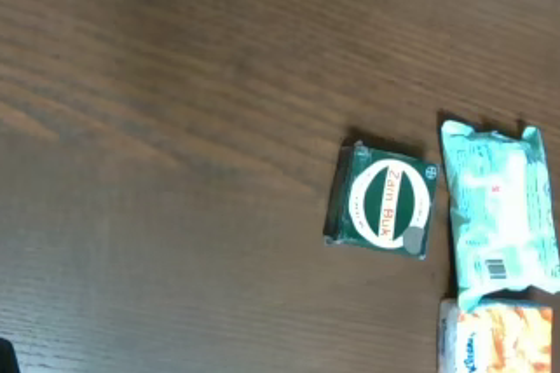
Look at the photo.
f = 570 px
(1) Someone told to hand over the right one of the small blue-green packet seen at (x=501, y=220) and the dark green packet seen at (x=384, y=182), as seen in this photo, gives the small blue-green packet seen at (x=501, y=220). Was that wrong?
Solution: no
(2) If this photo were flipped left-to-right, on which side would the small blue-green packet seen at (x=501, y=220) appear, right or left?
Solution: left
